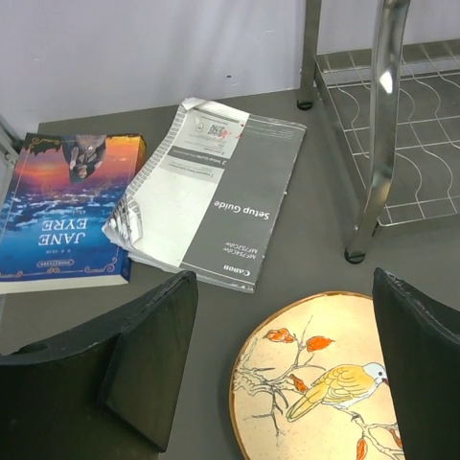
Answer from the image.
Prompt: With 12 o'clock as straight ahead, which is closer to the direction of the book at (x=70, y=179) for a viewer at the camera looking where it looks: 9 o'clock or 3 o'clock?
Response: 9 o'clock.

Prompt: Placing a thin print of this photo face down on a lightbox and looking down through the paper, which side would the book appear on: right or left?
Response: Right.

